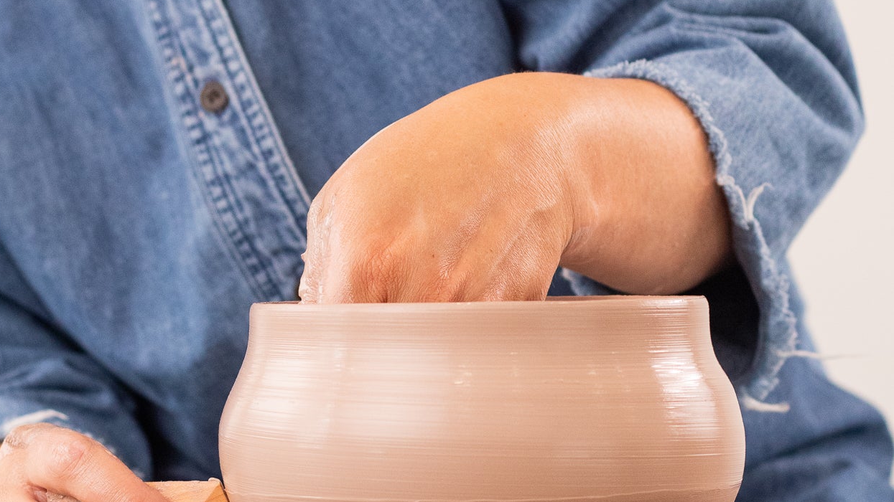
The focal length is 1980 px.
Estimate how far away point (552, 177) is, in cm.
80.6
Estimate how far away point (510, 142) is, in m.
0.785
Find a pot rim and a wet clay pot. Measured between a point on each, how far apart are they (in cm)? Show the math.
Pot rim: pixel (493, 305), depth ≈ 71.0 cm
Wet clay pot: pixel (484, 490), depth ≈ 70.3 cm
Gap across the image ≈ 6.6 cm
Depth gap = 71.0 − 70.3 = 0.7 cm
Total distance = √(gap across the image² + depth gap²) = √(6.6² + 0.7²) = 6.6 cm
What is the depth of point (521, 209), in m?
0.784
